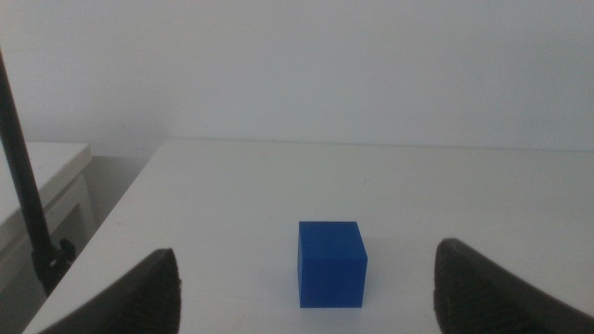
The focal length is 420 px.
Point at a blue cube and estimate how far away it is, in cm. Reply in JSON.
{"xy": [332, 255], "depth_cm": 32.1}
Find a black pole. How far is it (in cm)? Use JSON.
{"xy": [52, 259], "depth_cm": 48.5}
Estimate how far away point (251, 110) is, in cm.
63.0
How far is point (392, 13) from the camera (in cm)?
55.6
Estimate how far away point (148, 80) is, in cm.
61.5
